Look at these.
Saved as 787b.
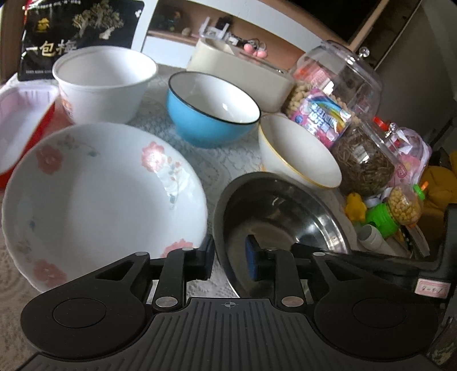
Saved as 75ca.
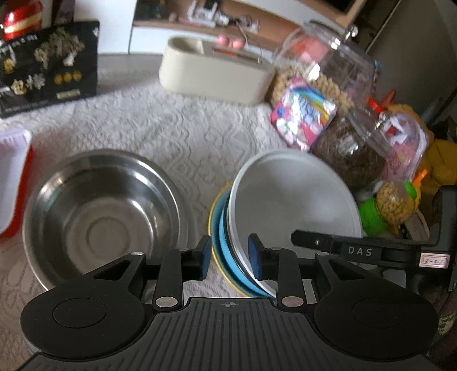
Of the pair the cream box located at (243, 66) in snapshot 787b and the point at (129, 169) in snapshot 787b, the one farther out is the cream box located at (243, 66) in snapshot 787b.
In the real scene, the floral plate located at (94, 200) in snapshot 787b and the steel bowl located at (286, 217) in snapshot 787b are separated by 21.2 centimetres, point to point.
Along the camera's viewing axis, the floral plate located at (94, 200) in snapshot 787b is 18.1 centimetres out.
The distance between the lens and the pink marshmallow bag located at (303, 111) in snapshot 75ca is 41.1 centimetres.
